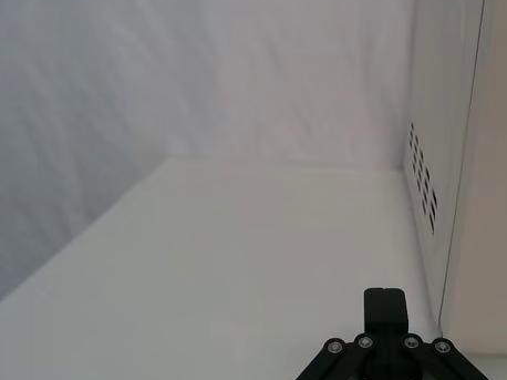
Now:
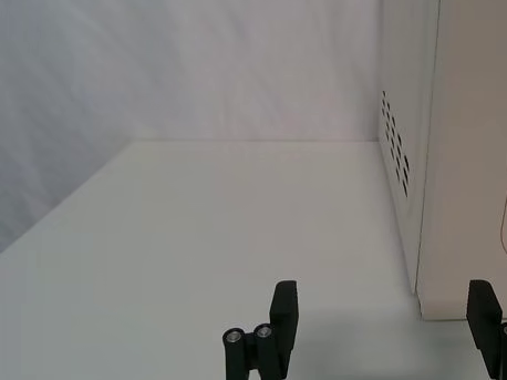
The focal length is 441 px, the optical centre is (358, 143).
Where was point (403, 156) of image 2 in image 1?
[431, 192]
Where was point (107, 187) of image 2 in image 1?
[146, 203]
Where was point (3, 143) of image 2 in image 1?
[50, 154]
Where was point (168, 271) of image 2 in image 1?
[203, 289]
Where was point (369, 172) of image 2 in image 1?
[393, 200]
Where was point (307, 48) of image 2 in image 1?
[339, 78]
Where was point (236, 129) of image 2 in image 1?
[267, 151]
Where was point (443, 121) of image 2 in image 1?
[475, 167]
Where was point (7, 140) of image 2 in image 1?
[53, 151]
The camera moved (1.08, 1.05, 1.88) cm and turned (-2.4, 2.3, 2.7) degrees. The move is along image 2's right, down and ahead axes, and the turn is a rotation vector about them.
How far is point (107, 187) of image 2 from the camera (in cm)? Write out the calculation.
Match in image 1: (146, 203)
Lens distortion: small
Without the rotation = (146, 203) rotated by (2.4, -2.3, -2.7) degrees = (128, 196)
Shift in x = 128 - 107 = 21 px
Pixels from centre = 128 - 358 = -230 px
Depth = (focal length · move right - pixels from centre · move ahead) / shift = (441 · 1.08 - (-230) · 1.88) / 21 = (476.28 - (-432.4)) / 21 = 908.68 / 21 = 43.3 cm
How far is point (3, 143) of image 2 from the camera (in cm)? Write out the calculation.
Match in image 1: (50, 154)
Lens distortion: small
Without the rotation = (50, 154) rotated by (2.4, -2.3, -2.7) degrees = (24, 151)
Shift in x = 24 - 3 = 21 px
Pixels from centre = 24 - 358 = -334 px
Depth = (focal length · move right - pixels from centre · move ahead) / shift = (441 · 1.08 - (-334) · 1.88) / 21 = (476.28 - (-627.92)) / 21 = 1104.2 / 21 = 52.6 cm
